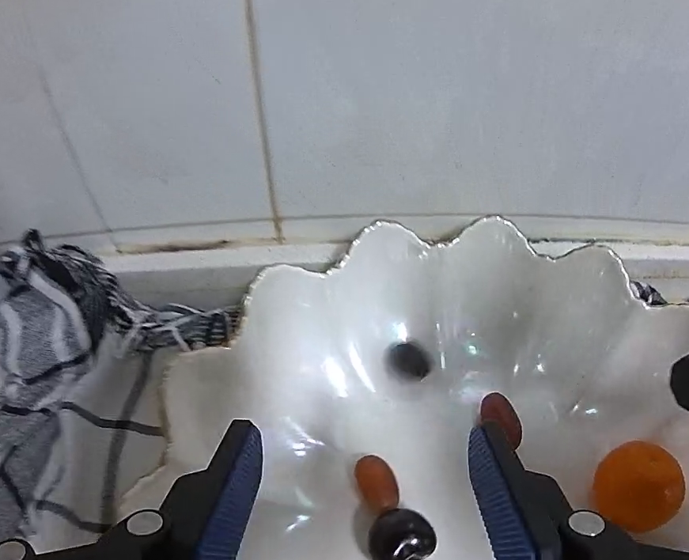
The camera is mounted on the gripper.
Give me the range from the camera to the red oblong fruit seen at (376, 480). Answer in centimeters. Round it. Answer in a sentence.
In camera coordinates, the red oblong fruit seen at (376, 480) has a depth of 20cm.
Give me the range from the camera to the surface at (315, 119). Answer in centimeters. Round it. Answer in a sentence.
In camera coordinates, the surface at (315, 119) has a depth of 22cm.
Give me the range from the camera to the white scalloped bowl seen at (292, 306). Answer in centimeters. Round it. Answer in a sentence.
In camera coordinates, the white scalloped bowl seen at (292, 306) has a depth of 22cm.
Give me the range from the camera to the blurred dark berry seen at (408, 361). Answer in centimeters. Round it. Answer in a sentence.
In camera coordinates, the blurred dark berry seen at (408, 361) has a depth of 25cm.
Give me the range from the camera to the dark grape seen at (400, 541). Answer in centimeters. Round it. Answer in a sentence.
In camera coordinates, the dark grape seen at (400, 541) has a depth of 18cm.
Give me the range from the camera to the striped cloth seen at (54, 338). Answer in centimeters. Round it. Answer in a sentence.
In camera coordinates, the striped cloth seen at (54, 338) has a depth of 24cm.
